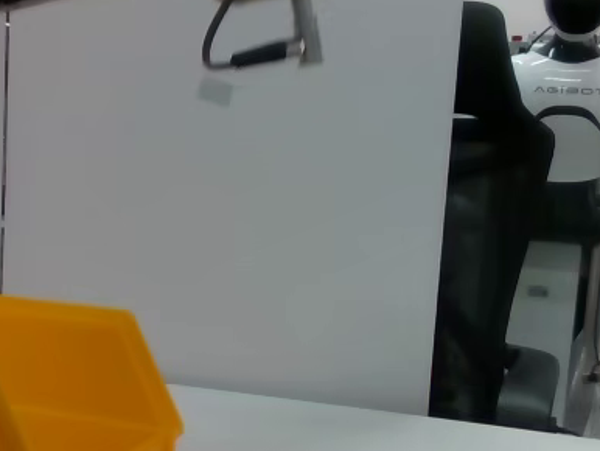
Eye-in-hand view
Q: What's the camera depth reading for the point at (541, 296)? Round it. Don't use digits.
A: two hundred forty-six centimetres
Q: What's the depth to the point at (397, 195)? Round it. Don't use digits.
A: eighty centimetres
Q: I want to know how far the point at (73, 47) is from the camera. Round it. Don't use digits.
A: eighty-four centimetres
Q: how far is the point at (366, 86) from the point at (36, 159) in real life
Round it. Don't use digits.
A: thirty centimetres
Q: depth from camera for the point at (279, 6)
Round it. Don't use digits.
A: eighty-one centimetres
